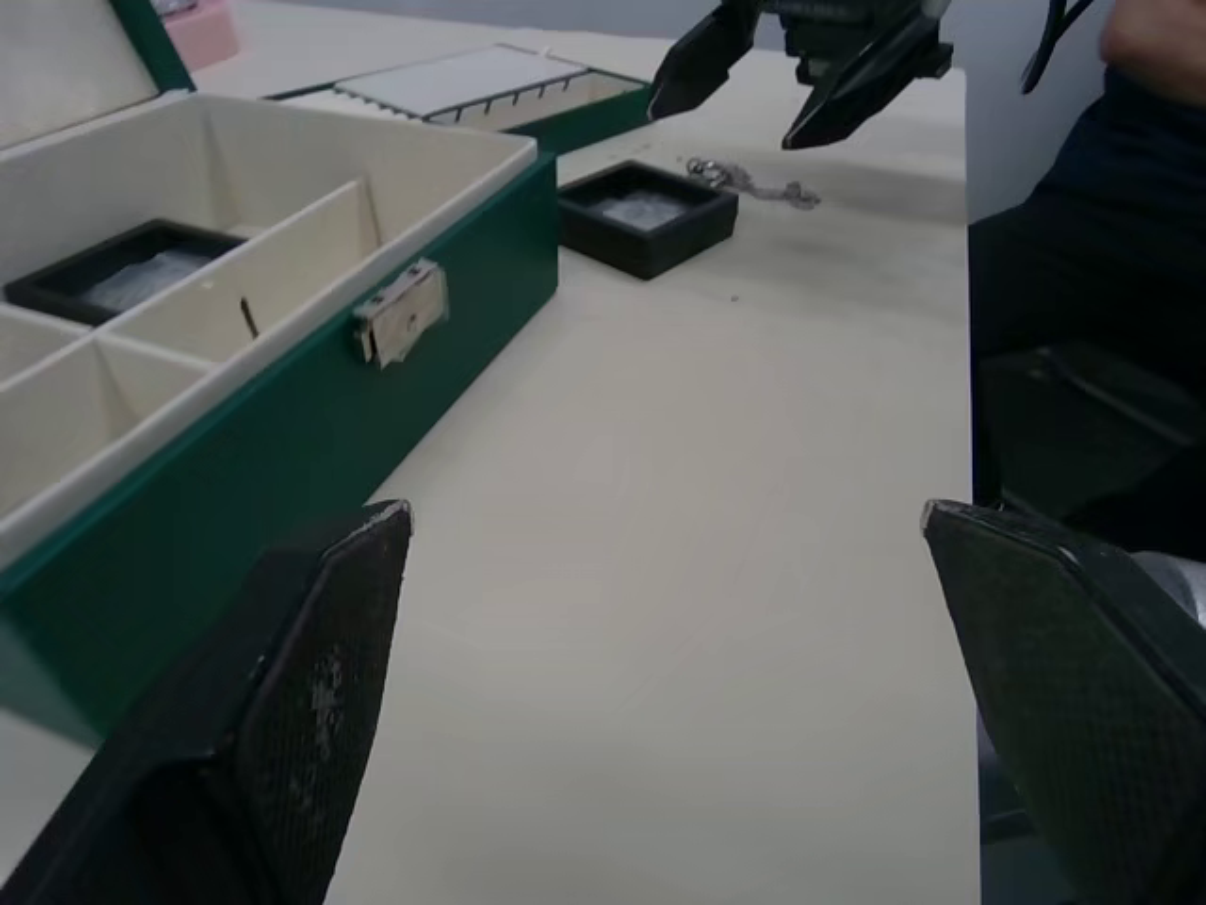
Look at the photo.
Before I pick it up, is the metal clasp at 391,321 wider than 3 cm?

no

